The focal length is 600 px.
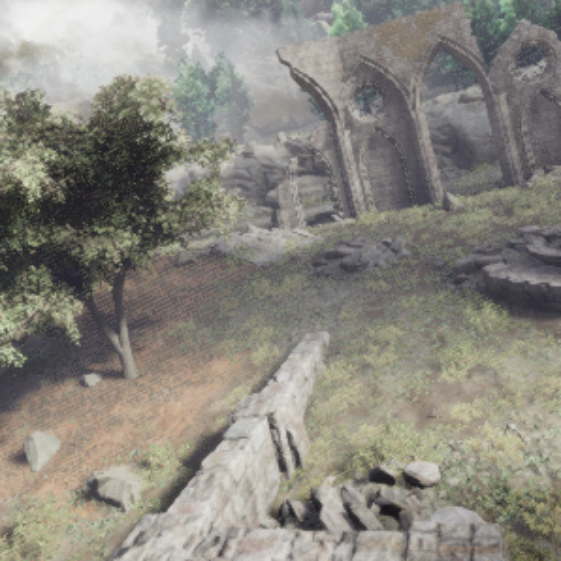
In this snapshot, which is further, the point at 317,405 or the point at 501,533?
the point at 317,405

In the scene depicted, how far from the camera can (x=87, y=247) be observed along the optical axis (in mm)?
16802

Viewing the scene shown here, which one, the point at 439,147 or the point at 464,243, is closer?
the point at 464,243

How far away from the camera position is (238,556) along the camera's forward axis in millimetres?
10212

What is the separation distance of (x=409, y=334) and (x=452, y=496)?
670cm

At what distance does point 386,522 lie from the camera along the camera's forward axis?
12564mm

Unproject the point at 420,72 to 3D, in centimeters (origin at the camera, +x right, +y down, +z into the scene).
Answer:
(724, -1083, 3015)

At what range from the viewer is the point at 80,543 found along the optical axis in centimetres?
1473

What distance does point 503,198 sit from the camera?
92.9ft

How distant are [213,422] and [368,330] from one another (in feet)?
19.4

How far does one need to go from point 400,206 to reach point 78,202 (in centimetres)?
1927

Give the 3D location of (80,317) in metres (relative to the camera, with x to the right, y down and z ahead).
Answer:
(-8.97, 1.44, 27.13)

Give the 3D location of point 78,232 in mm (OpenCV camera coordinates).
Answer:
(-6246, -1548, 18213)

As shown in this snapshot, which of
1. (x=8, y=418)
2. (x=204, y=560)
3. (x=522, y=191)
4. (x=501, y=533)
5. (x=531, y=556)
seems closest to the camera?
(x=501, y=533)

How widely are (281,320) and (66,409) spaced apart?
776 cm

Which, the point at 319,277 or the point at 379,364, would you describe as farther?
the point at 319,277

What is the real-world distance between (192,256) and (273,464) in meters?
17.3

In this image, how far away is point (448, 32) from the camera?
2936cm

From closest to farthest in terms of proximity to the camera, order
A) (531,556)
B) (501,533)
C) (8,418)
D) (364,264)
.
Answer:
(501,533), (531,556), (8,418), (364,264)

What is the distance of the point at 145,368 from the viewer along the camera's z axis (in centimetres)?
2155

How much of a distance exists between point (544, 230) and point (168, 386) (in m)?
14.5

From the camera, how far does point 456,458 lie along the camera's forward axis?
47.4 feet

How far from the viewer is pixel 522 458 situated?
14012 millimetres
